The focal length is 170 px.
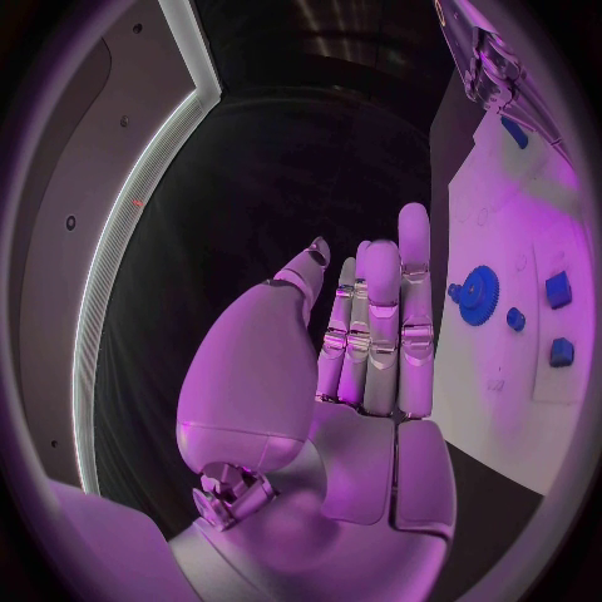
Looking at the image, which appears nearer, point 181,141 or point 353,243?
point 353,243

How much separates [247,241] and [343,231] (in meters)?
0.380

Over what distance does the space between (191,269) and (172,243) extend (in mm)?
221

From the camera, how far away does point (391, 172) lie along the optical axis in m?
0.638

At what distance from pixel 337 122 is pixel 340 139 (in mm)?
142

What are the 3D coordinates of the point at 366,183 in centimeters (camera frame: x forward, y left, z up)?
(64.5, -27.7, 41.1)

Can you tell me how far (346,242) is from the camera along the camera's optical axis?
609 millimetres

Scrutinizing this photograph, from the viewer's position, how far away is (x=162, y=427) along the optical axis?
1.842 ft

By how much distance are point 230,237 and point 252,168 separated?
331 mm

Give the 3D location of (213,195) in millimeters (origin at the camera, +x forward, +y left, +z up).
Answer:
(746, 458, 440)

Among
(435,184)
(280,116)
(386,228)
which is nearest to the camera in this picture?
(435,184)

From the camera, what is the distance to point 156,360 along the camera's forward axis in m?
0.619

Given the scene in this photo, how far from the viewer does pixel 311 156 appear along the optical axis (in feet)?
2.332

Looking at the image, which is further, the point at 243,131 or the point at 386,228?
the point at 243,131

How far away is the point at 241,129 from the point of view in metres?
0.843

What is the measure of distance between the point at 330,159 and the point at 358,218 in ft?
0.971

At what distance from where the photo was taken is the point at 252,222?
26.62 inches

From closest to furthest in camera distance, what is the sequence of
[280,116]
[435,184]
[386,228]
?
[435,184] → [386,228] → [280,116]

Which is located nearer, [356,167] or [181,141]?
[356,167]

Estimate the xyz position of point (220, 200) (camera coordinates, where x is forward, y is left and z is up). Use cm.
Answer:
(73.1, 40.9, 40.3)

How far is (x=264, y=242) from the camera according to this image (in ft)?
2.134

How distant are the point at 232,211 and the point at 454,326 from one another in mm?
828

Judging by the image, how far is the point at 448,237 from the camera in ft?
0.743
